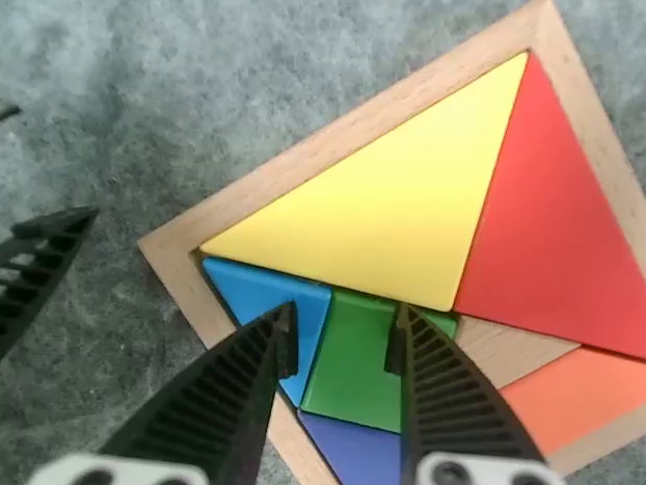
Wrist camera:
Query: What's the depth of the blue triangle at x=247, y=291 in this frame?
A) 0.127 metres
B) 0.050 metres
C) 0.080 metres
Result: A
Query: What's the depth of the surface at x=225, y=308 in this frame?
A) 0.020 metres
B) 0.038 metres
C) 0.131 metres
D) 0.070 metres
Result: C
Query: What's the depth of the yellow triangle at x=408, y=223 in this frame?
A) 0.186 metres
B) 0.124 metres
Result: B
Query: What's the depth of the square wooden tray at x=356, y=134 in this frame?
A) 0.122 metres
B) 0.063 metres
Result: A
Query: What's the depth of the red triangle at x=542, y=256 in this frame?
A) 0.061 metres
B) 0.126 metres
Result: B
